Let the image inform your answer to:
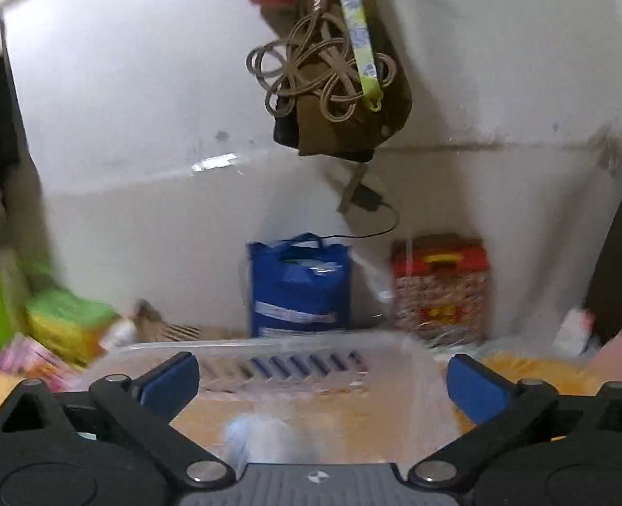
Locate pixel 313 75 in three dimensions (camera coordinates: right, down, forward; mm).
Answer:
(2, -348, 711)

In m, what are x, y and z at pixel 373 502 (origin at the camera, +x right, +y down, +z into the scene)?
(0.009, 0.037, 0.049)

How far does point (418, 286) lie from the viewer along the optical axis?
3.311 ft

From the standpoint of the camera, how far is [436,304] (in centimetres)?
102.4

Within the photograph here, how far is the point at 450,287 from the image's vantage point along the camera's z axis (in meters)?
1.01

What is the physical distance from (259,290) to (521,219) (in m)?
0.76

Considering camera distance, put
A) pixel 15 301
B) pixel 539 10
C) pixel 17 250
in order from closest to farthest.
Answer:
pixel 539 10 < pixel 15 301 < pixel 17 250

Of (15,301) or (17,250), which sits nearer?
(15,301)

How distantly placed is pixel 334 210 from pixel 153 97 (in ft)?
1.93

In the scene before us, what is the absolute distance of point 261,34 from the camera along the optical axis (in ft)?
2.92

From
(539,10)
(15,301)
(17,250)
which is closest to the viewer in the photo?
(539,10)

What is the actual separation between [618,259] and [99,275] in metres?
1.57

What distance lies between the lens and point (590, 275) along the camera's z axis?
103.5 centimetres

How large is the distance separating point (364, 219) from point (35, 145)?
104.4 cm

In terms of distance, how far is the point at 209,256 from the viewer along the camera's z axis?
3.460 feet

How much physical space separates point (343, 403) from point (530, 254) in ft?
3.16

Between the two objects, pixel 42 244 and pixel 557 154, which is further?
pixel 42 244

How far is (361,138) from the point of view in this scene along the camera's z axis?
2.470 feet

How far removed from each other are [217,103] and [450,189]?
2.151 ft

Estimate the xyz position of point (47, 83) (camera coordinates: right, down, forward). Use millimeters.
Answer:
(-817, -529, 919)

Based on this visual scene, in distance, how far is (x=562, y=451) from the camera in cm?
5.2

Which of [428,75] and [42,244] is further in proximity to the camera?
[42,244]

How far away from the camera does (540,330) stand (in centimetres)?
109.6
